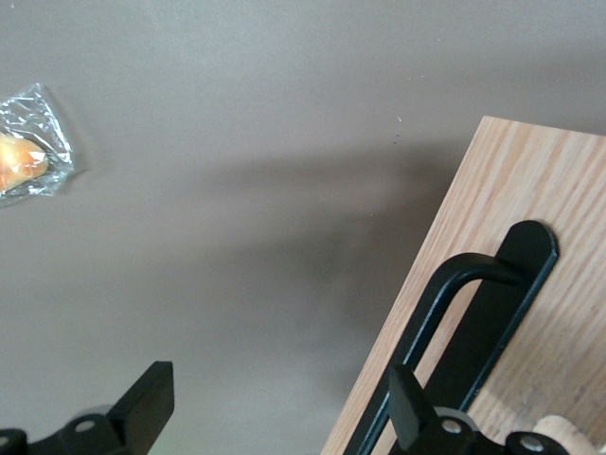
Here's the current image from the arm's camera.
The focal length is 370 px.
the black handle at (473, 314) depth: 6.8 in
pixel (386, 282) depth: 17.3 in
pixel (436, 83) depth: 14.0 in
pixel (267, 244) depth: 15.9 in
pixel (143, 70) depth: 12.8 in
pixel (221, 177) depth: 14.6 in
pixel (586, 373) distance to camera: 5.2 in
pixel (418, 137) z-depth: 14.7 in
